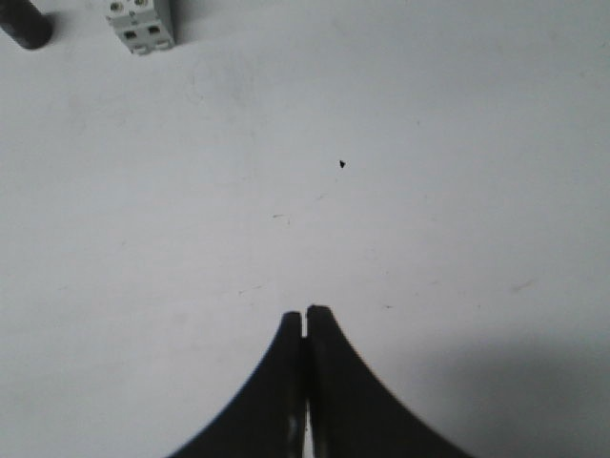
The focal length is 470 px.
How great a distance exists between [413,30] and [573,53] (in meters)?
0.11

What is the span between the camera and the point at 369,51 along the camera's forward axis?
0.35 meters

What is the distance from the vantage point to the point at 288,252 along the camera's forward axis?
0.31 m

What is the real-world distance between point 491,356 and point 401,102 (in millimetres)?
179

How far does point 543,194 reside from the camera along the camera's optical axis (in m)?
0.31

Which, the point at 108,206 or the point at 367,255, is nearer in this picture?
the point at 367,255

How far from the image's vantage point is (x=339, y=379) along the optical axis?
0.265 feet

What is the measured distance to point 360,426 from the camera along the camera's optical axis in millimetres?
67

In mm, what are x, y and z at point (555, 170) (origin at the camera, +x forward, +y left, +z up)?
(313, -168, 31)

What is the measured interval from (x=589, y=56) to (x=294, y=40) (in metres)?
0.21

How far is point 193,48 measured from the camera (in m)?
0.36

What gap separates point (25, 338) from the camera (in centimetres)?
31.3

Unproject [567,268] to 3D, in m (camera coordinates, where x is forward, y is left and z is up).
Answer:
(0.295, -0.166, -0.032)

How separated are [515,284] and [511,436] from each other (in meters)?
0.09

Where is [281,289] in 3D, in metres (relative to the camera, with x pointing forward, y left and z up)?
(0.308, 0.013, -0.047)

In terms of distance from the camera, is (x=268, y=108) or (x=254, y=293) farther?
(x=268, y=108)

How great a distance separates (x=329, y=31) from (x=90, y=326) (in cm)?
27.1

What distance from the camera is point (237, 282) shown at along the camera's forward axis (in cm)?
31.2

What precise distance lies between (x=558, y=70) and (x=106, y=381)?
1.213 ft

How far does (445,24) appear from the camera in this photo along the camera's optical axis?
35.0cm
